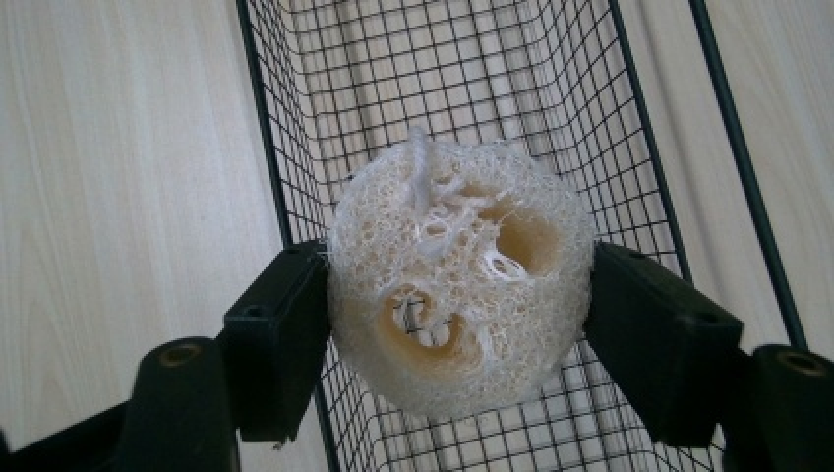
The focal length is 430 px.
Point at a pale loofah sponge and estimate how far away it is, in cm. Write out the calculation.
Pixel: (461, 238)
Endpoints: (434, 416), (479, 147)
Size in the image = √((479 - 434)² + (416 - 147)²) = 273 px
Real size ≈ 5.7 cm
Distance from the camera = focal length × real size / size in the image = 430 × 5.7 / 273 = 9.0 cm
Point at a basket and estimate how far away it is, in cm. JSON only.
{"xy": [488, 71], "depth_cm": 24.7}
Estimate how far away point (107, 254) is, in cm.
24.3
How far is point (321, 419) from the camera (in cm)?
15.6
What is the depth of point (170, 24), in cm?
25.3
